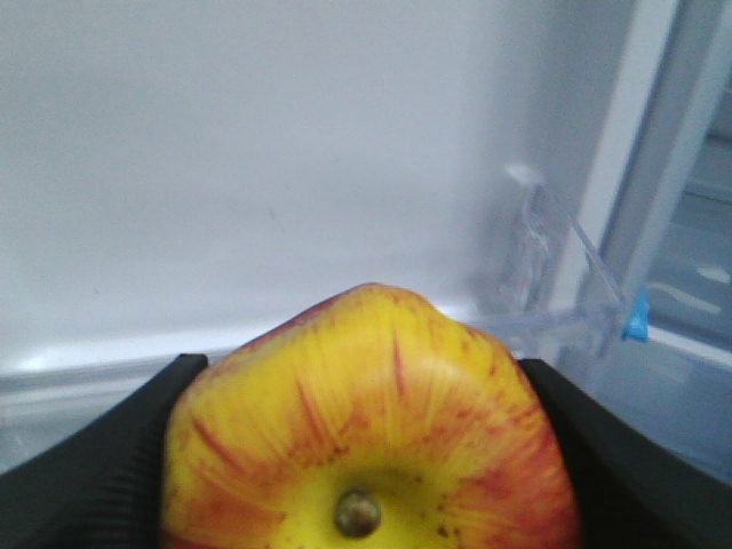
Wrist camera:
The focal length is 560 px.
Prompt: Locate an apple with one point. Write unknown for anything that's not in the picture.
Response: [366, 439]

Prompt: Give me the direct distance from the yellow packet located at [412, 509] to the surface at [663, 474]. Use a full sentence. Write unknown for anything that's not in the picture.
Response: unknown

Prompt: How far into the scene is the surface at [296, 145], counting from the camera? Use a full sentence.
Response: In this image, the depth of the surface at [296, 145] is roughly 0.251 m.

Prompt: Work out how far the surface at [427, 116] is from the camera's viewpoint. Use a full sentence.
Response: The surface at [427, 116] lies at roughly 0.248 m from the camera.

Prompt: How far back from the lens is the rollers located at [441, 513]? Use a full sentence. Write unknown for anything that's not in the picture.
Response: unknown

